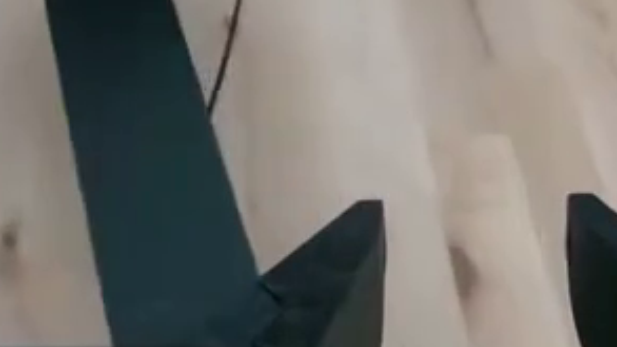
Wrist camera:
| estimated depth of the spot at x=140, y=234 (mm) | 259 |
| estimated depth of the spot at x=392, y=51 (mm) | 363 |
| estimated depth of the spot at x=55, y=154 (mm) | 316 |
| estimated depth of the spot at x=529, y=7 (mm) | 380 |
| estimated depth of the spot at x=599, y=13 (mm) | 380 |
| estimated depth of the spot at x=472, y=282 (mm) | 303 |
